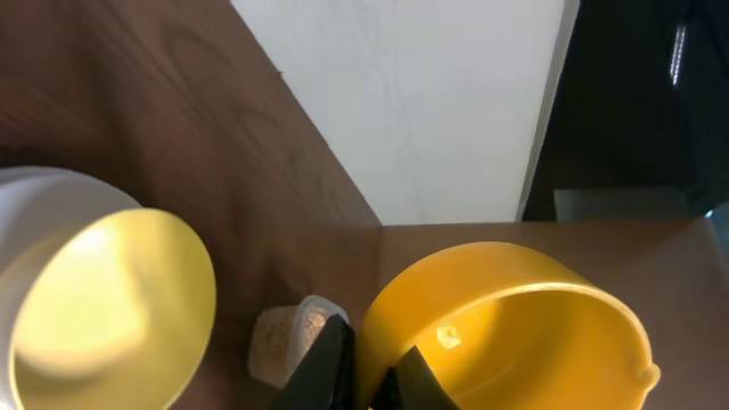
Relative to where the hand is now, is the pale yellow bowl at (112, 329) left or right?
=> left
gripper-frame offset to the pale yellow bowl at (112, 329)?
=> left 16.0 cm; down 9.9 cm; forward 10.1 cm
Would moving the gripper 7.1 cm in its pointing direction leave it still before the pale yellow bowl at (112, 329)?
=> yes
